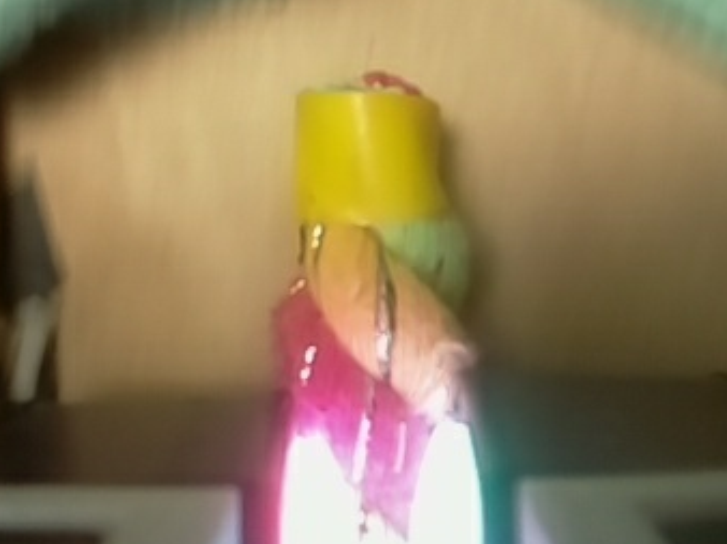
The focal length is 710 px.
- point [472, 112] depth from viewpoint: 62 millimeters
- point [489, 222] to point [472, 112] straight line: 10 millimeters
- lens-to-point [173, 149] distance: 66 millimeters
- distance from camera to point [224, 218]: 66 millimeters
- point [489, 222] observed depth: 63 millimeters
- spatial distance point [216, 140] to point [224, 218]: 7 millimeters
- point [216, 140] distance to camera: 65 millimeters
